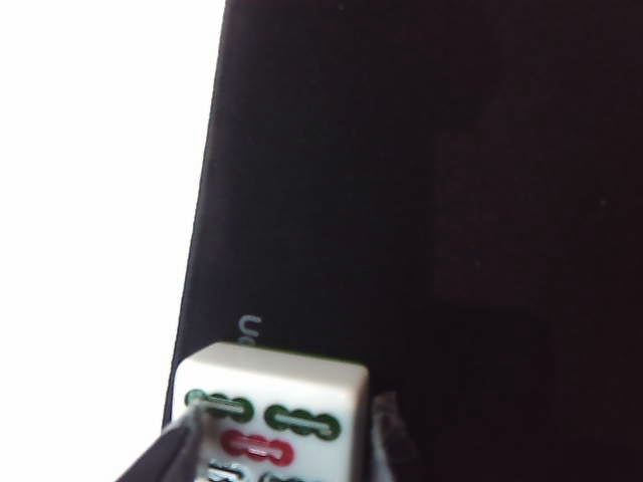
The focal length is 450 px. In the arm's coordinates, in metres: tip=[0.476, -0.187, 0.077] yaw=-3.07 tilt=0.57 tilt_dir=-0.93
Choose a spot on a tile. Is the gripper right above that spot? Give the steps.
Tile: pixel (269, 423)
Going straight down, the gripper lands at: (292, 418)
Offset right in the image ≈ -0.005 m
Offset up in the image ≈ -0.002 m
Image right, in the arm's axes = (cos(yaw), sin(yaw)) = (cos(-3.07), sin(-3.07)) = (-0.997, -0.072)
Image up, in the arm's axes = (-sin(yaw), cos(yaw)) = (0.072, -0.997)
Move = offset right · image right + offset up · image up = -0.005 · (-0.997, -0.072) + (-0.002) · (0.072, -0.997) = (0.005, 0.002) m
Target = tip + move = (0.476, -0.187) + (0.005, 0.002) = (0.481, -0.185) m
Length of the move = √(0.005² + 0.002²) = 0.005 m
Lined up (within 0.02 m)? 0.005 < 0.02, so yes
